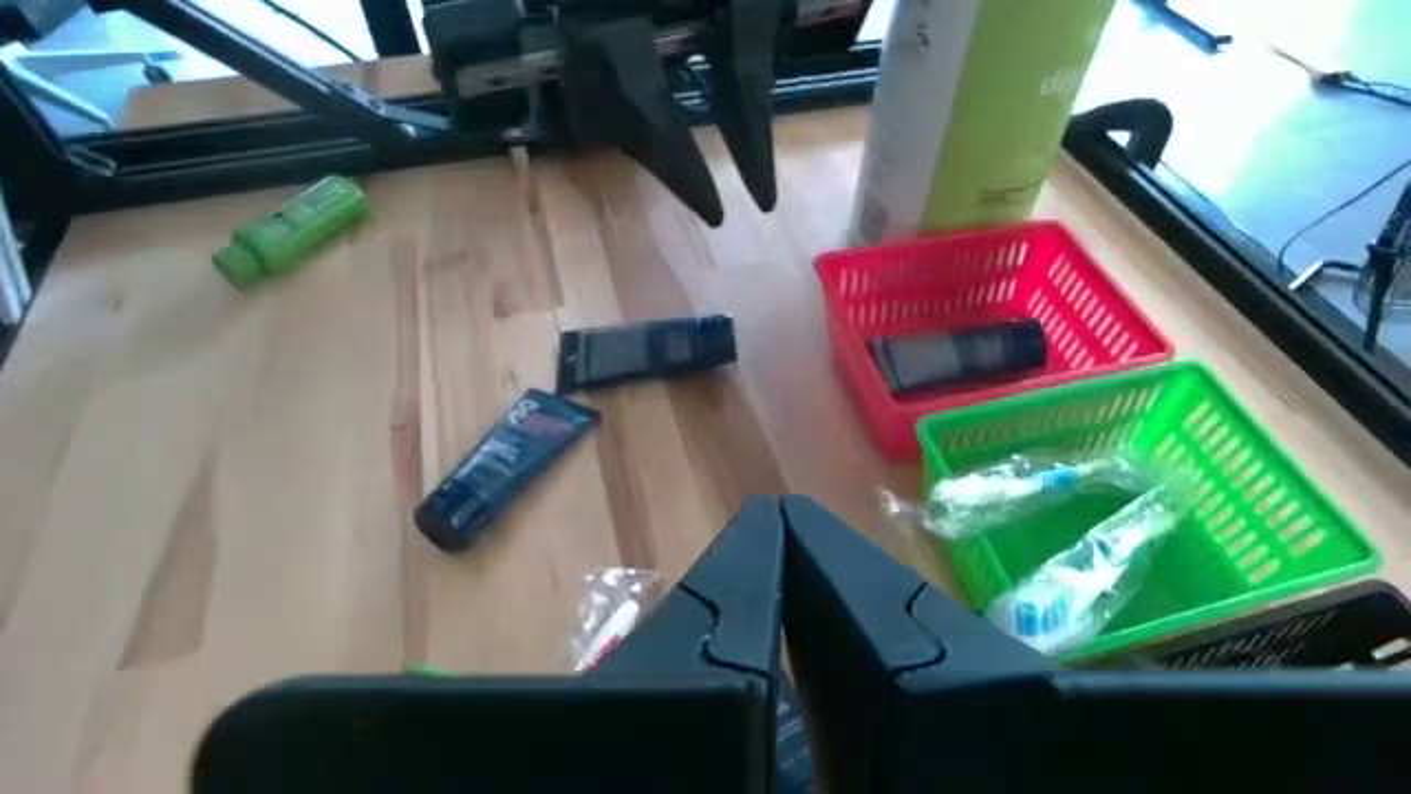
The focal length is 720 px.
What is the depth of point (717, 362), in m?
0.396
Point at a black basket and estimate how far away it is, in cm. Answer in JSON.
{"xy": [1339, 629], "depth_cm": 27.8}
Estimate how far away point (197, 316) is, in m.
0.427
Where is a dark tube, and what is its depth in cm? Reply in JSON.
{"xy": [545, 420], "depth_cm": 36.9}
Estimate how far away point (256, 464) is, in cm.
36.0
